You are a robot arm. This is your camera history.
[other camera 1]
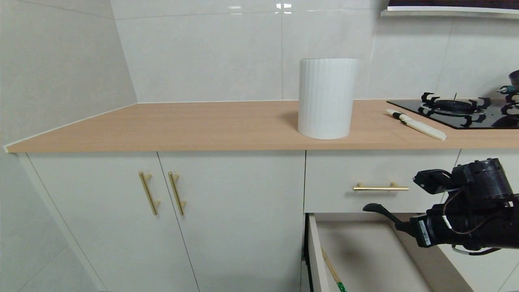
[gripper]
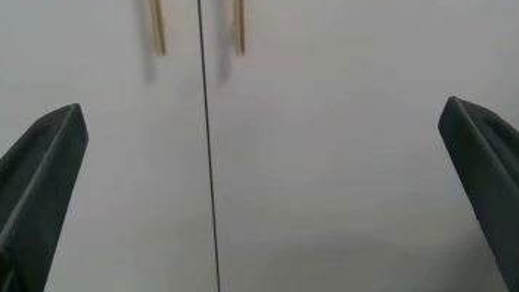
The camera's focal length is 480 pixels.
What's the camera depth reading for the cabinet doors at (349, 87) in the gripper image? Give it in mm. 515
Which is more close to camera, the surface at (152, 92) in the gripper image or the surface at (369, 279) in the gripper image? surface at (152, 92) in the gripper image
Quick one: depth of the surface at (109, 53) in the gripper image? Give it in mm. 472
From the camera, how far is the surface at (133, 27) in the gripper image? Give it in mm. 458
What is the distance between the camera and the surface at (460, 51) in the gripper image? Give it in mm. 496
